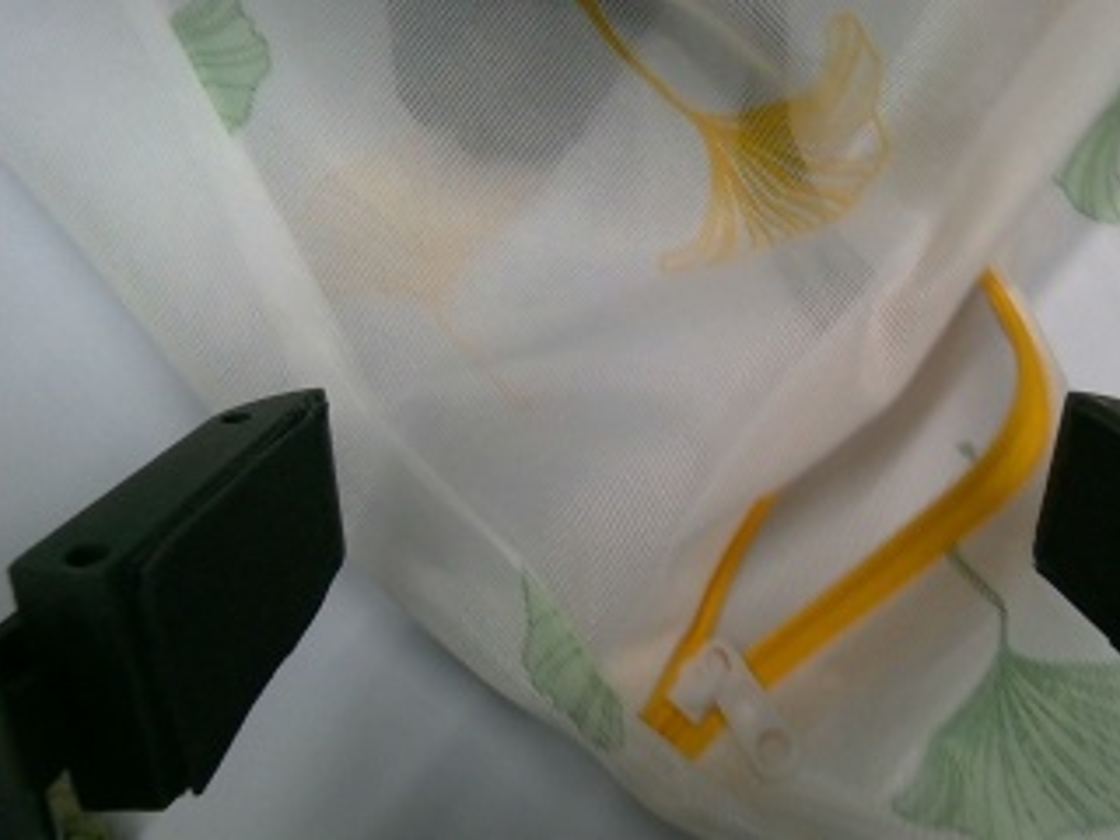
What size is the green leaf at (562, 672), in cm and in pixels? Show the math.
Real size ≈ 2.1 cm
Edges: (525, 614), (610, 746)
Size in pixels = √((610 − 525)² + (746 − 614)²) = 157 px
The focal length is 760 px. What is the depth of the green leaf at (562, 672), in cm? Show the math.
Distance from the camera = focal length × real size / size in pixels = 760 × 2.1 / 157 = 10.2 cm
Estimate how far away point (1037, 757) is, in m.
0.102
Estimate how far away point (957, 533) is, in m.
0.113
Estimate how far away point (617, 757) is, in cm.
9.9
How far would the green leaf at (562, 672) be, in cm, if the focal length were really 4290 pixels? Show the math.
Distance from the camera = focal length × real size / size in pixels = 4290 × 2.1 / 157 = 57.4 cm
